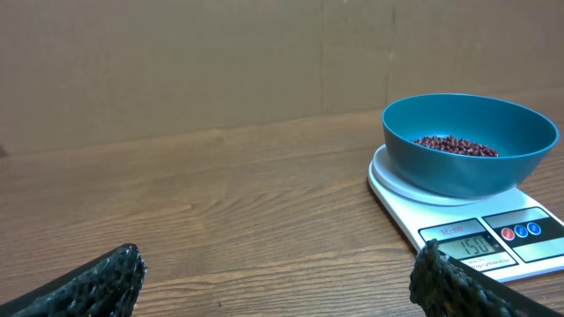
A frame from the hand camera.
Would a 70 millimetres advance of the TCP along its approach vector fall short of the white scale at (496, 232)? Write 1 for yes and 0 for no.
1
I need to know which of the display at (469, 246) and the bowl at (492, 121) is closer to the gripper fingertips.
the display
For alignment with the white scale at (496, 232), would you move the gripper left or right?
right
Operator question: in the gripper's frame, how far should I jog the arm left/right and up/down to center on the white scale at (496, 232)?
212 millimetres right and 116 millimetres down
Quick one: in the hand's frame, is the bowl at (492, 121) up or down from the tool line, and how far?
41 millimetres down
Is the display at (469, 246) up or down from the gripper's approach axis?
down
